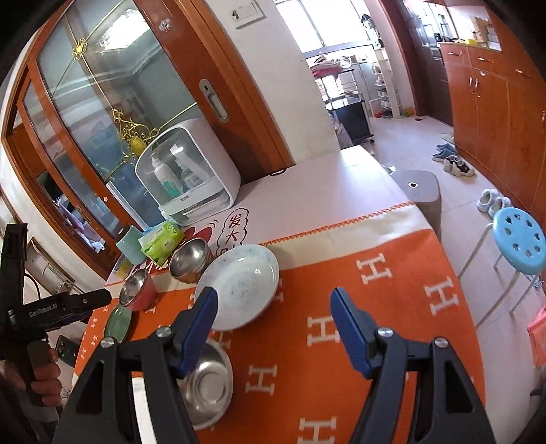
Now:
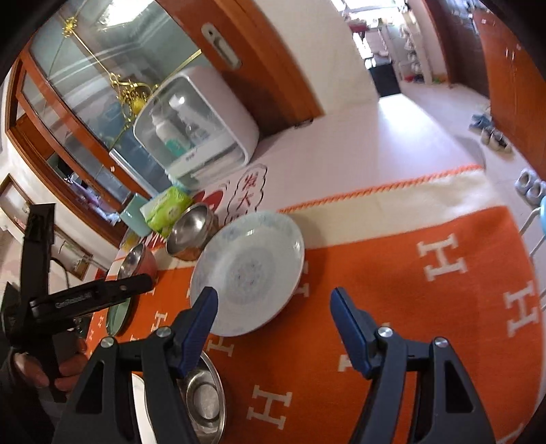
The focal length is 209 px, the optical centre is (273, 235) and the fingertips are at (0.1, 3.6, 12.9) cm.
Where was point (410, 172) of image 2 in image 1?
[356, 212]
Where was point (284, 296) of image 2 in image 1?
[265, 302]
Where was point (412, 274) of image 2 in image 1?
[353, 281]
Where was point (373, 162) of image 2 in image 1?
[330, 205]
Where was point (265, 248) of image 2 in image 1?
[250, 271]
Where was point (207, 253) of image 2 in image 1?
[206, 275]
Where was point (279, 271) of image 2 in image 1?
[261, 285]
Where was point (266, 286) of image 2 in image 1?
[252, 296]
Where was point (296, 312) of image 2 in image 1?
[275, 311]
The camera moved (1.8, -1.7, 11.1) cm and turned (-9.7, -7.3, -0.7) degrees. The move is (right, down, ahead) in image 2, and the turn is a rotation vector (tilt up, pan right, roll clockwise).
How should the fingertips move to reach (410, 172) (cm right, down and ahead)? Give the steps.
Match in image 1: (356, 212)
Lens distortion: too large to triangulate
Depth ~ 23.2 cm
Right of the camera ~ 18.8 cm
Down from the camera ~ -8.6 cm
Offset = (right, down, depth) - fingertips = (18.8, -8.6, 23.2) - (0.1, 3.6, 12.9) = (18.7, -12.2, 10.3) cm
Is that point where the fingertips would close? no
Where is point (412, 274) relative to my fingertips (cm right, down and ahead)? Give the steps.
Match in image 1: (353, 281)
Lens distortion: too large to triangulate
Depth ~ 16.7 cm
Right of the camera ~ 13.4 cm
Down from the camera ~ 3.8 cm
Offset = (right, down, depth) - fingertips = (13.4, 3.8, 16.7) - (0.1, 3.6, 12.9) = (13.3, 0.2, 3.8) cm
Is that point where the fingertips would close? no
